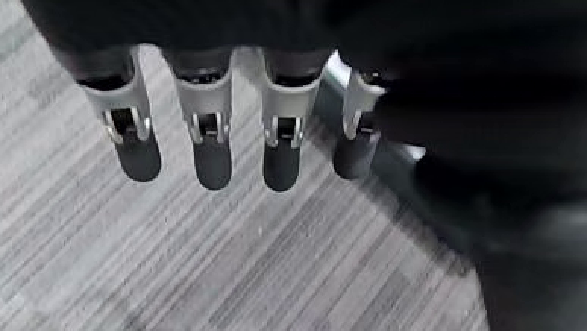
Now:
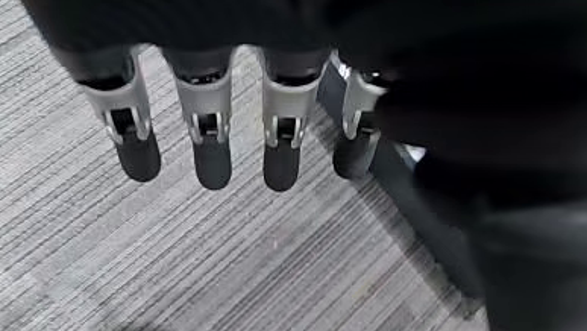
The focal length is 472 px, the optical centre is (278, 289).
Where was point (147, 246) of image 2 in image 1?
[132, 249]
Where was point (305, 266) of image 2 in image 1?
[292, 246]
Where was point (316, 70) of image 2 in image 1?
on the gripper
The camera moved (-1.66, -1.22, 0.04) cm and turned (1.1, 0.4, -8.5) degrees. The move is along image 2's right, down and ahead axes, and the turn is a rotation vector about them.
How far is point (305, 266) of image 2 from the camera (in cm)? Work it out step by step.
Same point in image 1: (292, 246)
Lens distortion: small
Corrected for the turn = (292, 246) rotated by (-1.1, -0.4, 8.5) degrees = (294, 257)
Shift in x = 294 - 305 = -11 px
Pixels from centre = 294 - 278 = 16 px
Depth = (focal length * move right - pixels from centre * move ahead) / shift = (472 * (-1.66) - 16 * 0.04) / (-11) = (-783.52 - 0.64) / (-11) = -784.16 / (-11) = 71.3 cm
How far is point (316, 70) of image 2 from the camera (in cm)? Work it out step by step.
Same point in image 1: it moves with the camera, so can't triangulate
Depth ~ 12.3 cm
